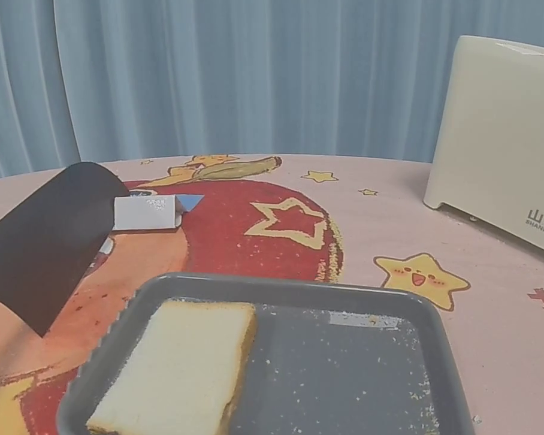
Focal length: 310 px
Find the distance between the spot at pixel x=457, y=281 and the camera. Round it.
Maybe 7 in.
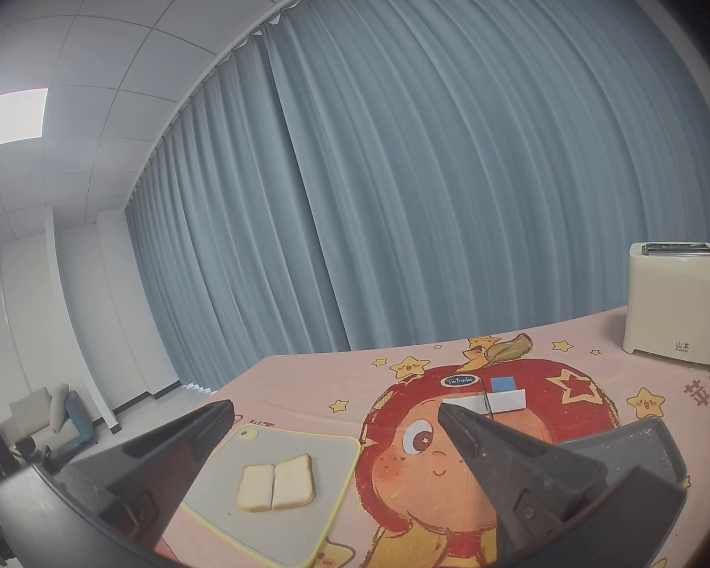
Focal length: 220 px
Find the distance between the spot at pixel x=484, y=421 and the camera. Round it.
Maybe 3 in.
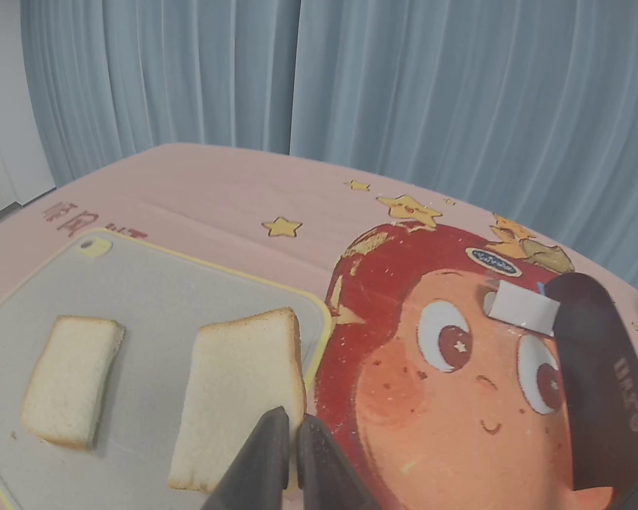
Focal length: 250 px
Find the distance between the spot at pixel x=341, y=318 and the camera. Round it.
Maybe 6 in.
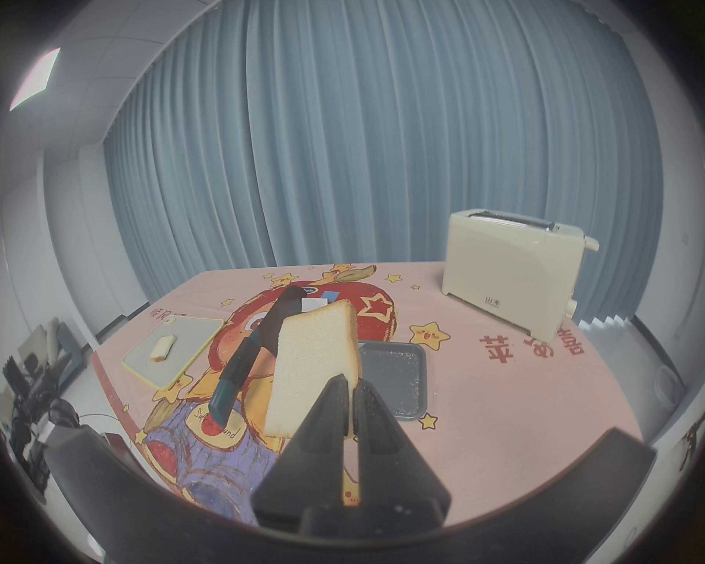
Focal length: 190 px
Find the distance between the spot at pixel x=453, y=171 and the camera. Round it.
Maybe 30 in.
